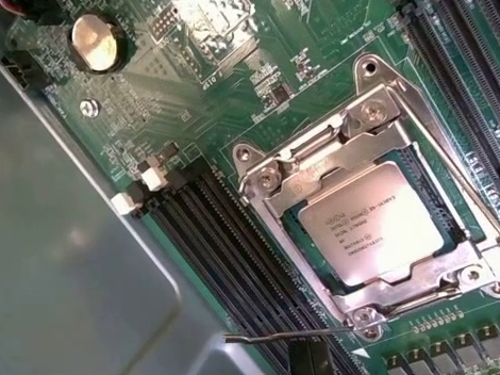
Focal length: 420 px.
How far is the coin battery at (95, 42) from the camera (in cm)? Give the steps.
Actual size ≈ 2.0 cm
Endpoints: (95, 14), (95, 71)
Size in pixels = 71 - 14 = 57 px
Depth = focal length × actual size / size in pixels = 420 × 2.0 / 57 = 14.7 cm
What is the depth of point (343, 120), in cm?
14.2
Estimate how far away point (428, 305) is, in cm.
16.5
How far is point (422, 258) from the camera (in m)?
0.154
